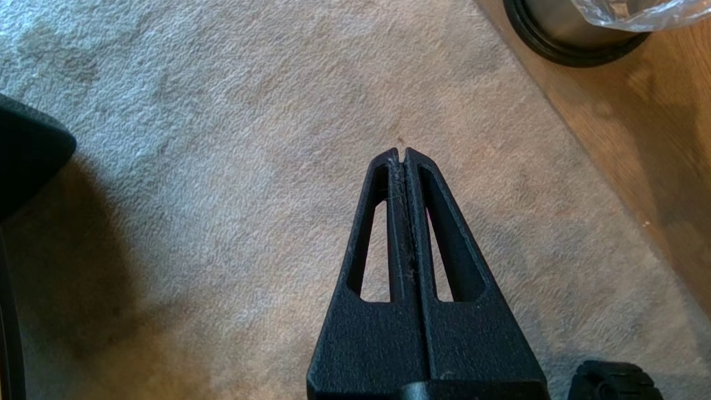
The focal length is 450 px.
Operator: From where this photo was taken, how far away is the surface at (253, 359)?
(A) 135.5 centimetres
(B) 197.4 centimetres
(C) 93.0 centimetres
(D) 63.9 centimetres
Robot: D
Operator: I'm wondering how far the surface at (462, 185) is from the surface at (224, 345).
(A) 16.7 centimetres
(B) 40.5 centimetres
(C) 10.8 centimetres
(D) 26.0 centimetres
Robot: B
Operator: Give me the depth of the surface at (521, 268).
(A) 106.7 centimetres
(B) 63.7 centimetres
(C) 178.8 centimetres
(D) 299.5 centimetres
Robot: B
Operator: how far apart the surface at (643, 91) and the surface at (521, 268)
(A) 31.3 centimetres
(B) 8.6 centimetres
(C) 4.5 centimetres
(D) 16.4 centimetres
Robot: A
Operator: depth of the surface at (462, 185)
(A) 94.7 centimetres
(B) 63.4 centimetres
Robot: B
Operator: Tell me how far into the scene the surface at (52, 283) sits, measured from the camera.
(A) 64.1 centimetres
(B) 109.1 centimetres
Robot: A
